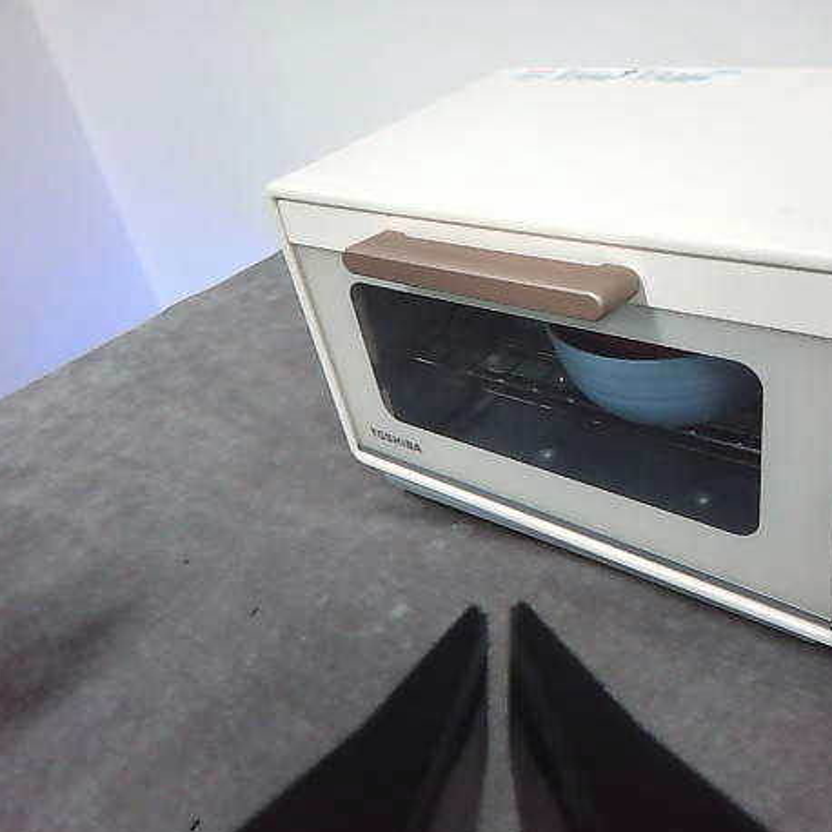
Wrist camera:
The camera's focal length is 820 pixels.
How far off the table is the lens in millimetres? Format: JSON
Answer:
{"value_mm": 321}
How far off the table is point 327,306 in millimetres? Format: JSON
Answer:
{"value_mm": 139}
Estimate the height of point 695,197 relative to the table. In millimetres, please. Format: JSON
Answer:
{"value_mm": 205}
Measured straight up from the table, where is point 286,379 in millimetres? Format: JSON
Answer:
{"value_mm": 0}
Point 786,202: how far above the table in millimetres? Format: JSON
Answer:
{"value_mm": 205}
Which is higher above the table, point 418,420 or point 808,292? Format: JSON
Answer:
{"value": "point 808,292"}
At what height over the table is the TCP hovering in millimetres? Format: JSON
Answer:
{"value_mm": 227}
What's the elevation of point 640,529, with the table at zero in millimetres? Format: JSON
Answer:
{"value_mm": 51}
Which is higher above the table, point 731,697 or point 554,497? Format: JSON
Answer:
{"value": "point 554,497"}
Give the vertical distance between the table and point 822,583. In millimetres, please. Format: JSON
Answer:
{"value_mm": 59}
